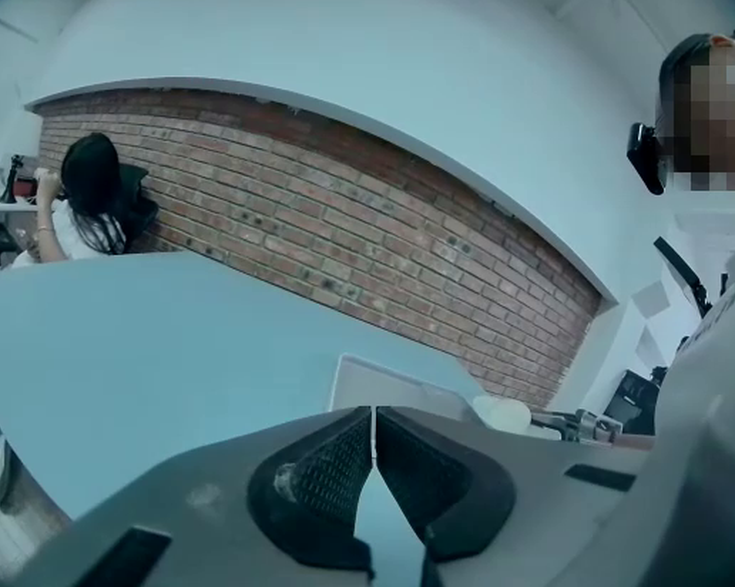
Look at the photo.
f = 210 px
### does the spot at pixel x=561, y=369 sit further than 0.5 meters away from the lens
yes

### Which is at less depth: the spot at pixel x=563, y=336 or the spot at pixel x=190, y=402? Answer in a sentence.
In this photo, of the spot at pixel x=563, y=336 and the spot at pixel x=190, y=402, the one closer to the camera is the spot at pixel x=190, y=402.

### how far past the spot at pixel x=356, y=401 is the spot at pixel x=261, y=242, depth-wise
Answer in a sentence.
The distance from the camera to the spot at pixel x=261, y=242 minus the distance to the spot at pixel x=356, y=401 comes out to 0.454 meters.

### the depth at the spot at pixel x=185, y=175? Answer in a sentence.
The image puts the spot at pixel x=185, y=175 at a depth of 0.697 meters.

### what is distance of the spot at pixel x=173, y=235 to the camera
Answer in a sentence.
The distance from the camera to the spot at pixel x=173, y=235 is 0.732 meters.

